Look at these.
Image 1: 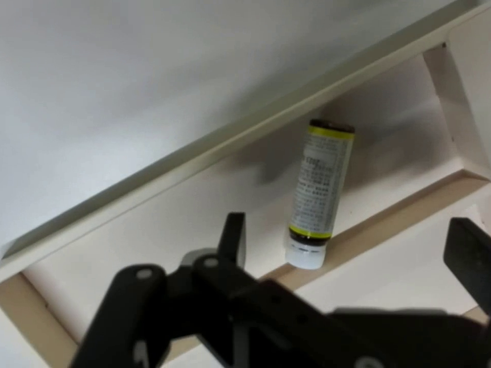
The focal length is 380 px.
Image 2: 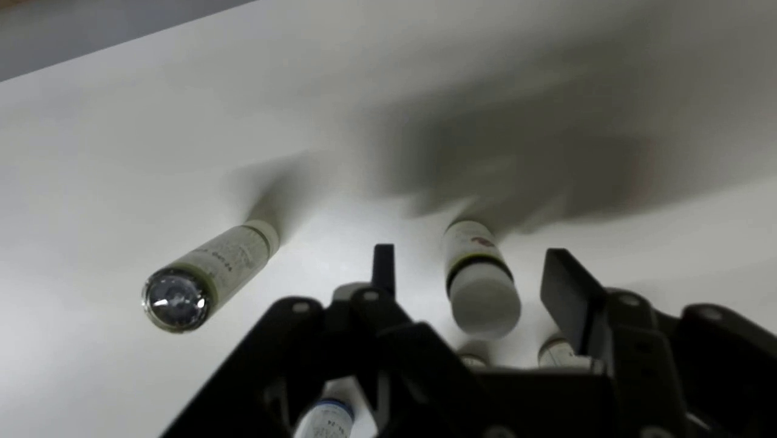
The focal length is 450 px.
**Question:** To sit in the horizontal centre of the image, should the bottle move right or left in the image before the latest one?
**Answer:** Left.

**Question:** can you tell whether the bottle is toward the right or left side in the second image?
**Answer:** Left.

